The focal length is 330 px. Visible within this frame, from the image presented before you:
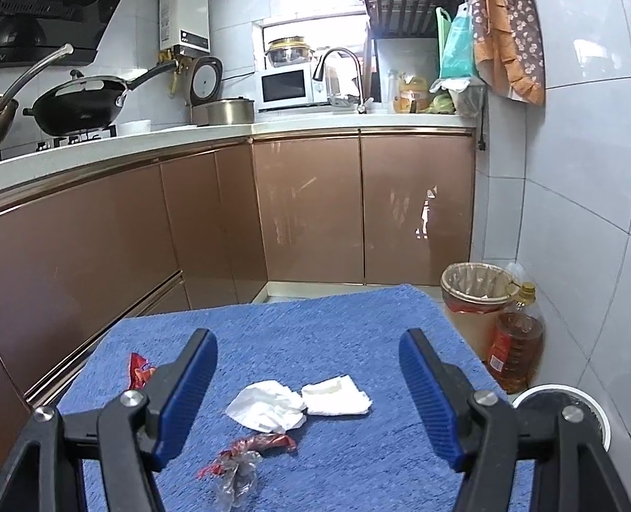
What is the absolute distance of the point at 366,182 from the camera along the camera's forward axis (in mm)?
1259

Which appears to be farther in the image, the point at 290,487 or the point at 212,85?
the point at 212,85

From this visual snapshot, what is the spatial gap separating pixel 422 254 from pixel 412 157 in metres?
0.411

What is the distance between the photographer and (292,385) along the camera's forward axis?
1.283 ft

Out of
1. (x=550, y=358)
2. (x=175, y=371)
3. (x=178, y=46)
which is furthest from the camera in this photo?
(x=178, y=46)

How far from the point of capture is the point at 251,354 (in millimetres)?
454

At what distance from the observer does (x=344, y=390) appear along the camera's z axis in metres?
0.365

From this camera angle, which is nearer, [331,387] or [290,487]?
[290,487]

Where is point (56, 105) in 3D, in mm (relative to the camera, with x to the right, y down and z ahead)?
(-712, -409, 609)

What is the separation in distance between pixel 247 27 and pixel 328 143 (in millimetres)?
1088

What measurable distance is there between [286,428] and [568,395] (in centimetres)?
62.8

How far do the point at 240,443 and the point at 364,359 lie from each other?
20.8cm

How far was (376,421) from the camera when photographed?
326 millimetres

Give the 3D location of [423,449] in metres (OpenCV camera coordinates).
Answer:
(0.111, 0.199, 0.280)

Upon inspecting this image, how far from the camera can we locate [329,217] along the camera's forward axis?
1.349m

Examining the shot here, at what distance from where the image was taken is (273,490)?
250mm

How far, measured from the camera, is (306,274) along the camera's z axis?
1479 mm

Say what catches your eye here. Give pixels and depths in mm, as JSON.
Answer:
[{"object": "blue-towelled bench", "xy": [341, 500], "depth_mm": 236}]
